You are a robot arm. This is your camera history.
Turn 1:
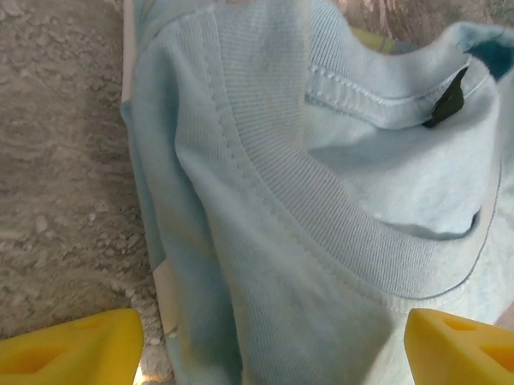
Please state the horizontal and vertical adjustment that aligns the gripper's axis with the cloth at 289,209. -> Right 0.4 centimeters and up 3.4 centimeters
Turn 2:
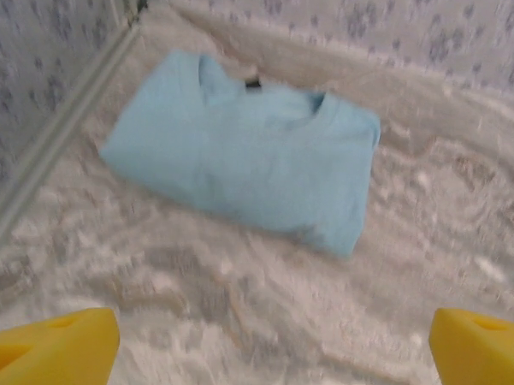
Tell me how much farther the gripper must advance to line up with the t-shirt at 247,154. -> 21.7 centimeters
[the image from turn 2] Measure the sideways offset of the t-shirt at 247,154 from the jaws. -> Left 2.2 centimeters
